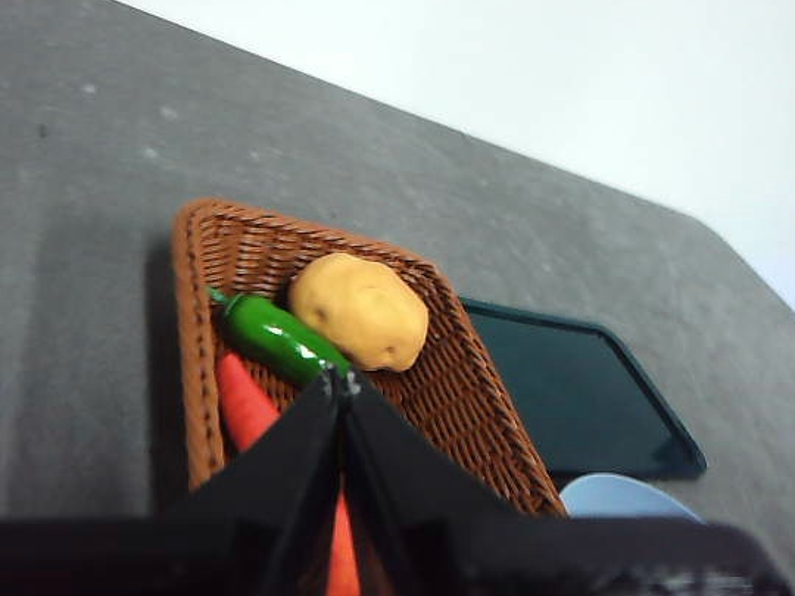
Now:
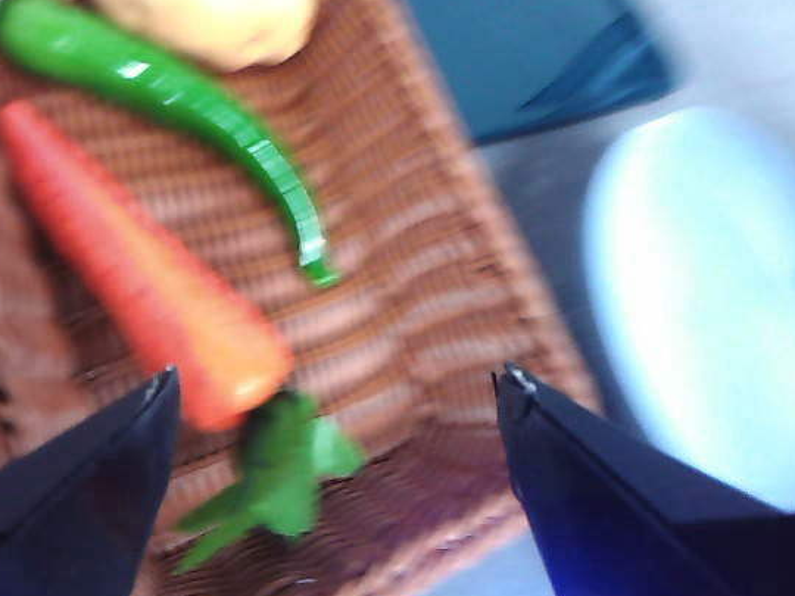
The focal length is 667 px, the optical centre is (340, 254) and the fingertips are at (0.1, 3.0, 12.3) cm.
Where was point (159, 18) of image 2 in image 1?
[334, 323]
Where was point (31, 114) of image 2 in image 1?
[240, 363]
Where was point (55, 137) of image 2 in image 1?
[251, 380]
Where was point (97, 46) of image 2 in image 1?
[290, 332]
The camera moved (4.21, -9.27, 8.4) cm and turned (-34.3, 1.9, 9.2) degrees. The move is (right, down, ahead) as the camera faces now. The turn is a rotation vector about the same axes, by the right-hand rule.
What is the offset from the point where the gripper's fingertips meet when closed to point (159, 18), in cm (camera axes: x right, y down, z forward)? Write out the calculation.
In image 1: (334, 323)
Lens distortion: small
Without the rotation = (334, 323) rotated by (34.3, -1.9, -9.2) degrees = (286, -103)
Parallax in x = 286 − 159 = 127 px
Pixels from centre = 286 − 340 = -54 px
Depth = (focal length × move right − pixels from centre × move ahead) / parallax = (667 × 4.21 − (-54) × 8.4) / 127 = (2808.07 − (-453.6)) / 127 = 3261.67 / 127 = 25.7 cm
Right of the camera = (x − centre x) × depth / focal length = (159 − 340) × 25.7 / 667 = -7.0 cm
Down from the camera = (y − centre y) × depth / focal length = (18 − 254) × 25.7 / 667 = -9.1 cm
From the fingertips = (right, down, depth) − fingertips = (-7.0, -9.1, 25.7) − (0.1, 3.0, 12.3) = (-7.1, -12.1, 13.4) cm
Between the fingers? no
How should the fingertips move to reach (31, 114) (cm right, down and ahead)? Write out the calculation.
In image 1: (240, 363)
Lens distortion: small
Without the rotation = (240, 363) rotated by (34.3, -1.9, -9.2) degrees = (193, -37)
Parallax in x = 193 − 31 = 162 px
Pixels from centre = 193 − 340 = -147 px
Depth = (focal length × move right − pixels from centre × move ahead) / parallax = (667 × 4.21 − (-147) × 8.4) / 162 = (2808.07 − (-1234.8)) / 162 = 4042.87 / 162 = 25.0 cm
Right of the camera = (x − centre x) × depth / focal length = (31 − 340) × 25.0 / 667 = -11.6 cm
Down from the camera = (y − centre y) × depth / focal length = (114 − 254) × 25.0 / 667 = -5.2 cm
From the fingertips = (right, down, depth) − fingertips = (-11.6, -5.2, 25.0) − (0.1, 3.0, 12.3) = (-11.7, -8.2, 12.7) cm
Between the fingers? no
